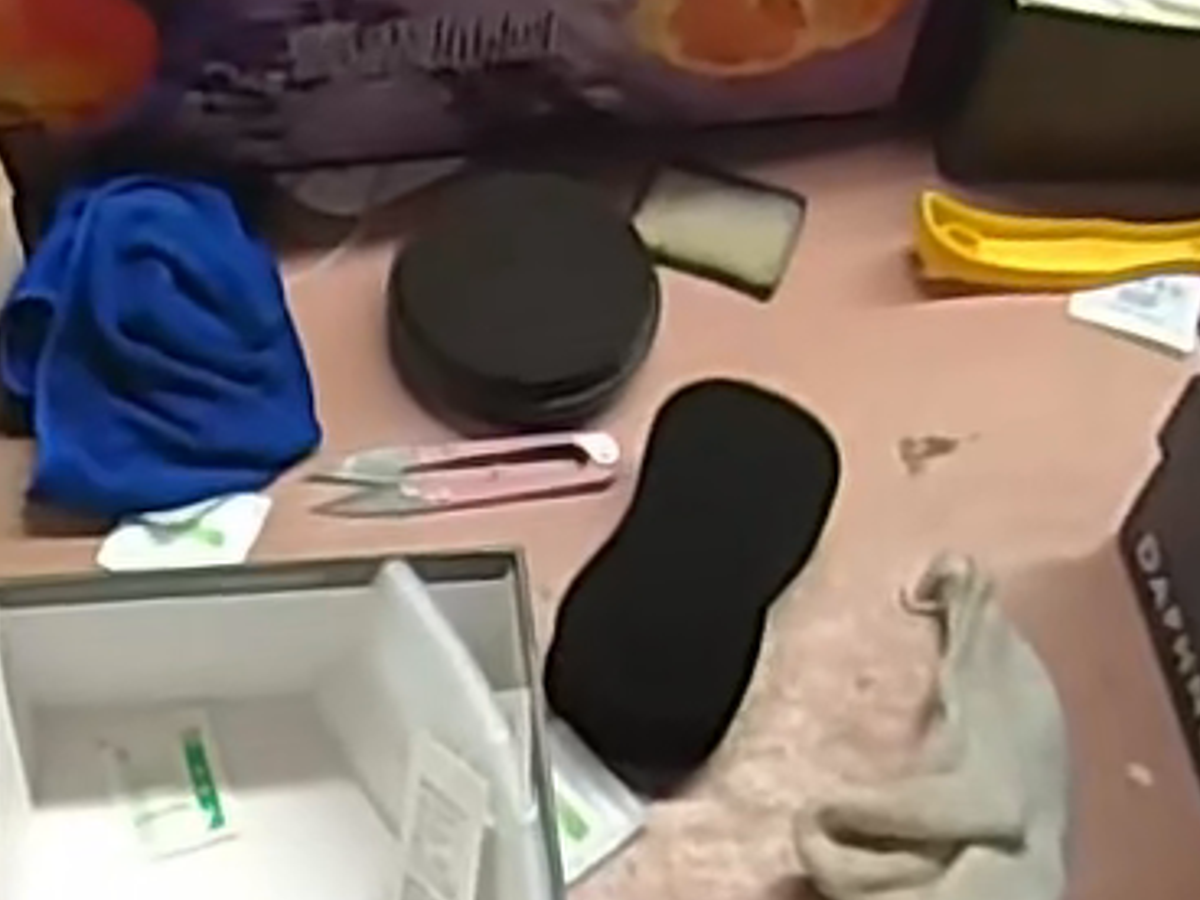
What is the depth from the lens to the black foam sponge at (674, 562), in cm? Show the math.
Opposite edges: (782, 396), (600, 763)
True span parallel to the image plane ≈ 13.5 cm
Span in the image = sqrt((782 - 600)^2 + (763 - 396)^2) = 410 px
Focal length ≈ 1980 px
Depth = focal length * true span / span in the image = 1980 * 13.5 / 410 = 65.2 cm
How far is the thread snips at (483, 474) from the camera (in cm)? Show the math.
Opposite edges: (310, 492), (622, 460)
True span parallel to the image plane ≈ 10.8 cm
Span in the image = sqrt((622 - 310)^2 + (492 - 460)^2) = 314 px
Depth = focal length * true span / span in the image = 1980 * 10.8 / 314 = 68.1 cm
